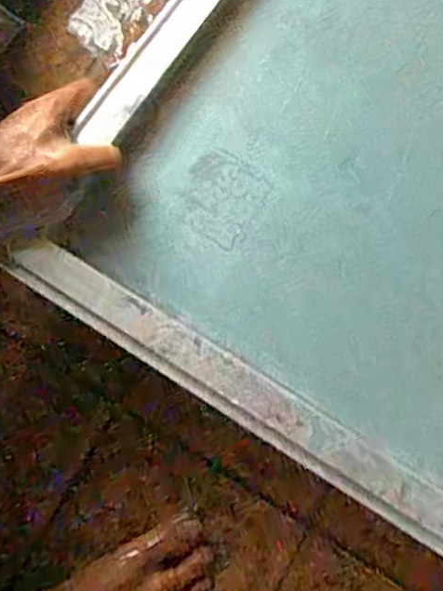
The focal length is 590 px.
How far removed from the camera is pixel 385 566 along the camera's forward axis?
56.0cm

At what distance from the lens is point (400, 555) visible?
55.6 centimetres

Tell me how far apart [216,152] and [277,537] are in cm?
32.9

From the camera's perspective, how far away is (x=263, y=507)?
0.569m

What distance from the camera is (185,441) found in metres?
0.580

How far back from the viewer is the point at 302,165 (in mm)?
497

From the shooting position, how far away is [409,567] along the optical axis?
0.556 meters

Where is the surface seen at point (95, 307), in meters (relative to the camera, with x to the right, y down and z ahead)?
(-0.090, 0.002, 0.475)

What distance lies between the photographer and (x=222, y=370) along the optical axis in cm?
46.7

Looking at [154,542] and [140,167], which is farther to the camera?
[154,542]

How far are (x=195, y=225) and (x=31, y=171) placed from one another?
0.132 metres

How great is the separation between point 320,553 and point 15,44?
53.3 cm

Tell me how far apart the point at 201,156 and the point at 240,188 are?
1.66 inches

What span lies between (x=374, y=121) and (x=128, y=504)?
38.8cm

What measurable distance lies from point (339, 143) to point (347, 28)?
0.366 ft

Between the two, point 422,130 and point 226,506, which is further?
point 226,506

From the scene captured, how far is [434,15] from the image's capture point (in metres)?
0.491

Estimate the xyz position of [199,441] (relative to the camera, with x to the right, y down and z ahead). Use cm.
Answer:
(-1.4, 11.8, 57.8)

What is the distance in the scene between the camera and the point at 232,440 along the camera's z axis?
0.575 meters

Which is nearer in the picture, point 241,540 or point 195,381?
point 195,381

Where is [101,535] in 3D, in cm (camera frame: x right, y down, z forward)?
(-9.1, 18.4, 57.7)
